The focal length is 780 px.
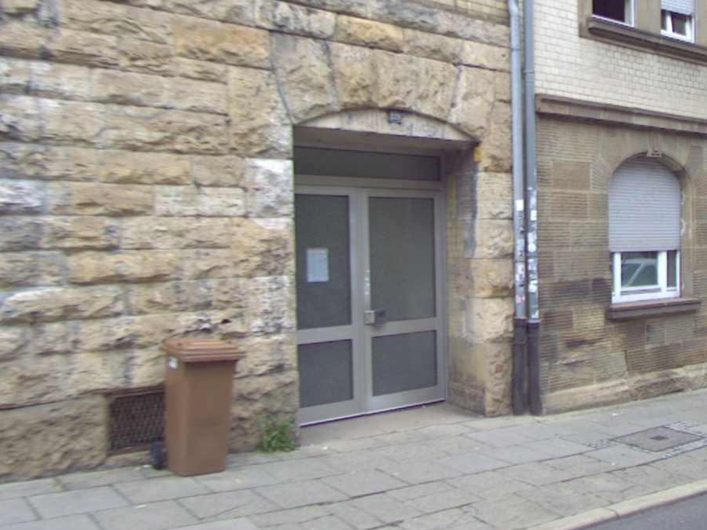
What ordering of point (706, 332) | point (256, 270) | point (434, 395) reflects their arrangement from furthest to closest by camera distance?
point (706, 332), point (434, 395), point (256, 270)

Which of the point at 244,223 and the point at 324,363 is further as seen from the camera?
the point at 324,363

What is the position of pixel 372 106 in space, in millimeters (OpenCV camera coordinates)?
(187, -1367, 7068)

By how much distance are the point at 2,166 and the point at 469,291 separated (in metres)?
4.36

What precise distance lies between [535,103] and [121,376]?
4608mm

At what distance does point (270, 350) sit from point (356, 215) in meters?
1.82

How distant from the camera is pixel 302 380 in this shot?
293 inches

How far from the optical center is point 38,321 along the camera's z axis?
5.63 metres

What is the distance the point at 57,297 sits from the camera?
564cm

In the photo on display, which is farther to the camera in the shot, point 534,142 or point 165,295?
point 534,142

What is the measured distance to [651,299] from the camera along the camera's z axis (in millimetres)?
8823

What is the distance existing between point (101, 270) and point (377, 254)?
286 cm

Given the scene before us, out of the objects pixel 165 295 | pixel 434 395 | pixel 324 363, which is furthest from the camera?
pixel 434 395

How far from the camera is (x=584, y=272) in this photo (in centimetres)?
828

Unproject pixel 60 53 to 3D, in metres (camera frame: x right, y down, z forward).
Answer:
(-1.94, -1.37, 5.65)

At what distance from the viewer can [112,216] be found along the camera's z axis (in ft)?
19.4

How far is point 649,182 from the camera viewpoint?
916cm

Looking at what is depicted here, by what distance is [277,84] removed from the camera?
6.56 meters

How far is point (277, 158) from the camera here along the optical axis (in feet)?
21.5

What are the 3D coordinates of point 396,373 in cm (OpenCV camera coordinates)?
(46, 107, 802)

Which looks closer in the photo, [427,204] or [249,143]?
[249,143]

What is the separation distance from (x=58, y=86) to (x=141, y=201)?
0.90 m

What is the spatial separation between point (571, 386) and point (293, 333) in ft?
10.0
